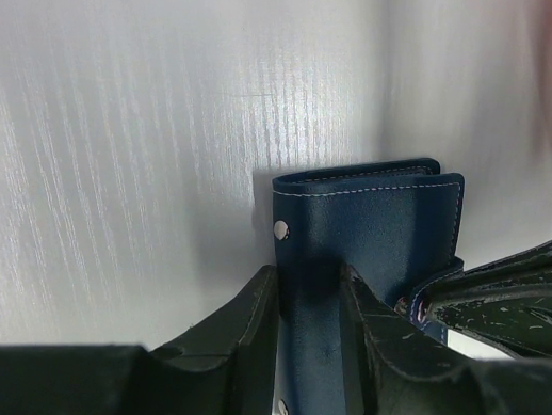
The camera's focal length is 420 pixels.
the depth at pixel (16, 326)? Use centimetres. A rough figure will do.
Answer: 12 cm.
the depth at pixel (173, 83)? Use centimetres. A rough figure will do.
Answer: 12 cm.
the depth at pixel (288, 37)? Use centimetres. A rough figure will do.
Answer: 13 cm.
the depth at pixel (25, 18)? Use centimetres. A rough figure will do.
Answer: 11 cm.
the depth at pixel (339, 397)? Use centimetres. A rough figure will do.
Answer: 16 cm.
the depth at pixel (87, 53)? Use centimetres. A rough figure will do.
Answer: 11 cm.
